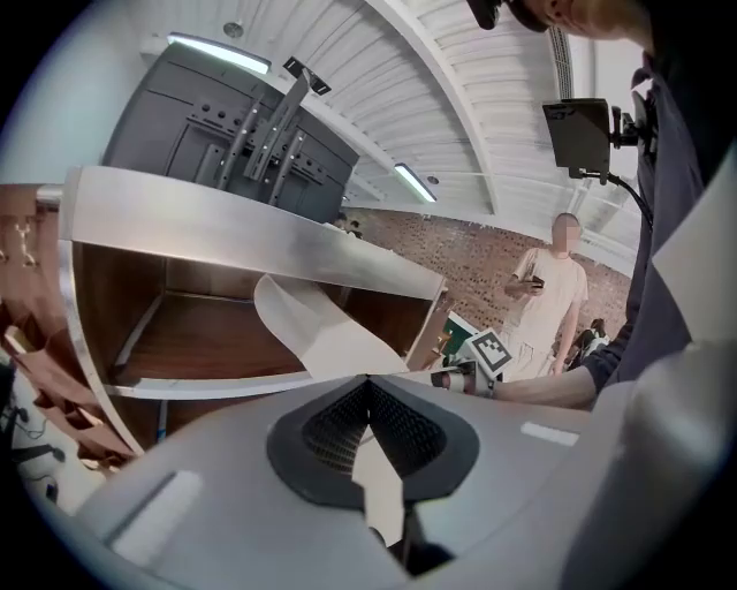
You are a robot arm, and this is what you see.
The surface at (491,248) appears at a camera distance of 9 feet.
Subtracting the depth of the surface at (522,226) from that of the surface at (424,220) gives 5 feet.
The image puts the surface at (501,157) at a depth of 5 feet.
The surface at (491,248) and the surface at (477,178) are 4 feet apart.
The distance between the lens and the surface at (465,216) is 10 feet.
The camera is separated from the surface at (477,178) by 7 feet.
